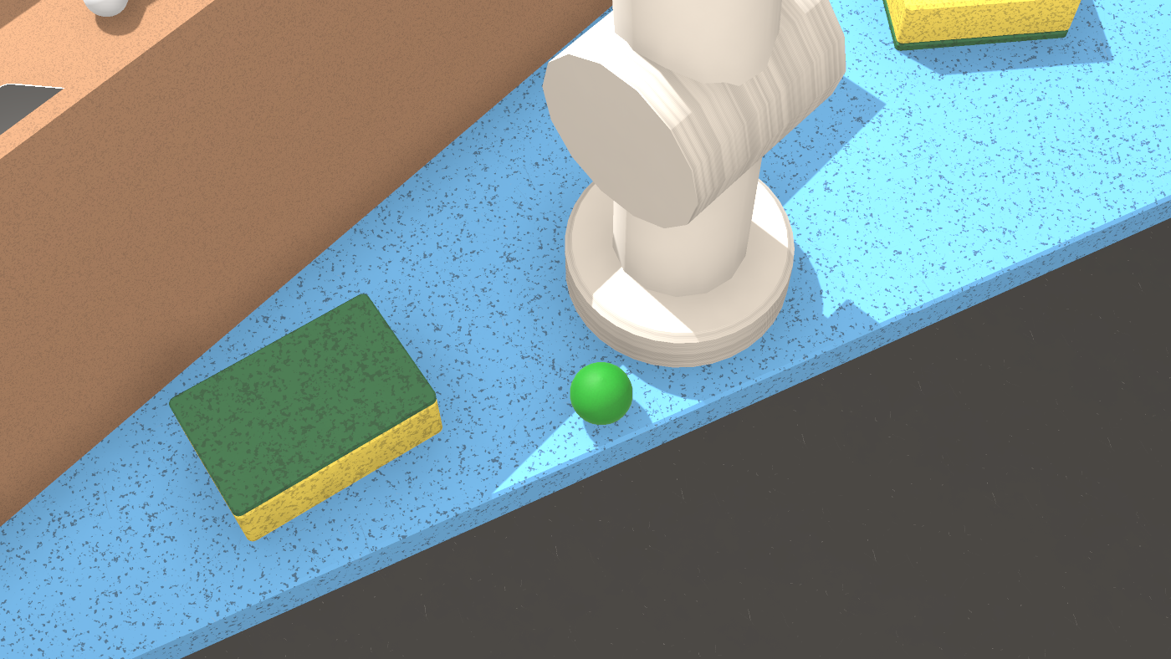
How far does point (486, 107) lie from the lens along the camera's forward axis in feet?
2.858

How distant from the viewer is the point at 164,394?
784 millimetres

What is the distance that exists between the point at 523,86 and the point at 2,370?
1.161 feet

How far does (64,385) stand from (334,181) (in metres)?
0.177

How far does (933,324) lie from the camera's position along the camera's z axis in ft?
6.117

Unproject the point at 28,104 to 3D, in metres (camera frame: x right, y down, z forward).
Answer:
(-0.329, -0.133, 0.866)

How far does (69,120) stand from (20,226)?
0.173 ft

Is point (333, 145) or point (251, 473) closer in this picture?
point (251, 473)

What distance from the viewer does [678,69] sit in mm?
615

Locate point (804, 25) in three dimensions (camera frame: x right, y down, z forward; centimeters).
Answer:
(9.6, -13.3, 64.2)

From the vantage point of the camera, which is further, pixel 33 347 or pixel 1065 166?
pixel 1065 166

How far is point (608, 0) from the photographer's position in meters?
0.908

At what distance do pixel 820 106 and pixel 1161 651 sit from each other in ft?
3.465

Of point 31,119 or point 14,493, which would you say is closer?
point 31,119

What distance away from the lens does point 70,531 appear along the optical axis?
0.746 meters

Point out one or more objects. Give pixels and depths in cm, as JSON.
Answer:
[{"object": "ball", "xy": [601, 393], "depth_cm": 74.8}]

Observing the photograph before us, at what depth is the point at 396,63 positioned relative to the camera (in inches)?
30.26

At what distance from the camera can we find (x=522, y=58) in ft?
2.849
